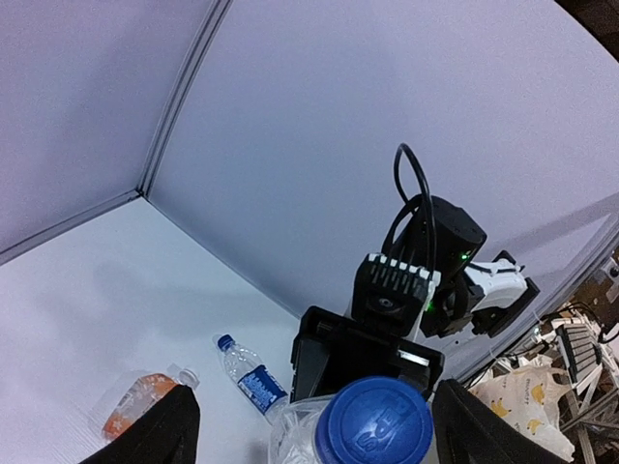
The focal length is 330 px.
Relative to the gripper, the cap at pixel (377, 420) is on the right.
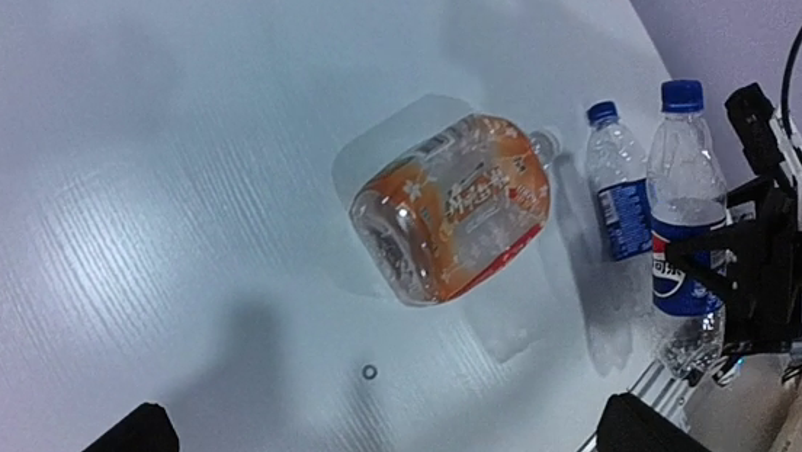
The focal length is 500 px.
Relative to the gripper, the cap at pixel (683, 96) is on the right.
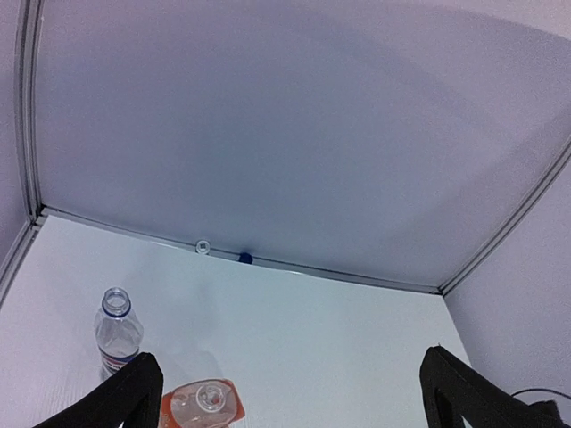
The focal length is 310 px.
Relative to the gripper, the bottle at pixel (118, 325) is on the left.
